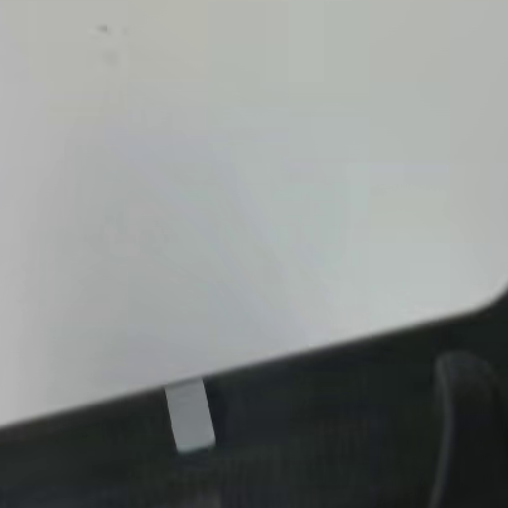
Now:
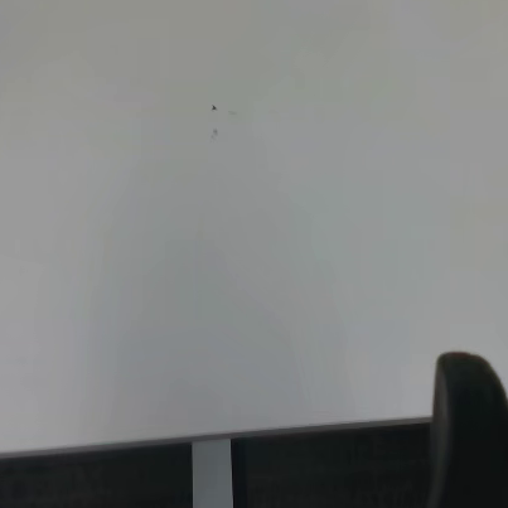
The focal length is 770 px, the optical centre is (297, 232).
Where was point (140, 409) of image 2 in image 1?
[87, 369]
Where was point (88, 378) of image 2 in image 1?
[27, 346]
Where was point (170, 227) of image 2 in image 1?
[86, 173]
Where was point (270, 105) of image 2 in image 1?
[172, 22]
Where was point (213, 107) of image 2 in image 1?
[110, 33]
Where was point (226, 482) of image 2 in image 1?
[196, 385]
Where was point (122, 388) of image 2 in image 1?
[65, 351]
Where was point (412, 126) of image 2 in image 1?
[328, 27]
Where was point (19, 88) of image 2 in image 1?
out of view
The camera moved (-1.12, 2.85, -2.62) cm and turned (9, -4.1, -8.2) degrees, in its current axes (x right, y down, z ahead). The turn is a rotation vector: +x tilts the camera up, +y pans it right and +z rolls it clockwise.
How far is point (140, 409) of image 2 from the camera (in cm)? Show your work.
In image 1: (87, 369)
Lens distortion: small
With the camera's turn undone = (87, 369) rotated by (-9, 4.1, 8.2) degrees = (112, 466)
Shift in y = 466 - 409 = 57 px
Pixels from centre = 466 - 232 = 234 px
Depth = (focal length × move down - pixels from centre × move ahead) / shift = (770 × 2.85 - 234 × (-2.62)) / 57 = (2194.5 - (-613.08)) / 57 = 2807.58 / 57 = 49.3 cm
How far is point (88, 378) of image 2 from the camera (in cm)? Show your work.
In image 1: (27, 346)
Lens distortion: small
With the camera's turn undone = (27, 346) rotated by (-9, 4.1, 8.2) degrees = (58, 432)
Shift in y = 432 - 378 = 54 px
Pixels from centre = 432 - 232 = 200 px
Depth = (focal length × move down - pixels from centre × move ahead) / shift = (770 × 2.85 - 200 × (-2.62)) / 54 = (2194.5 - (-524)) / 54 = 2718.5 / 54 = 50.3 cm
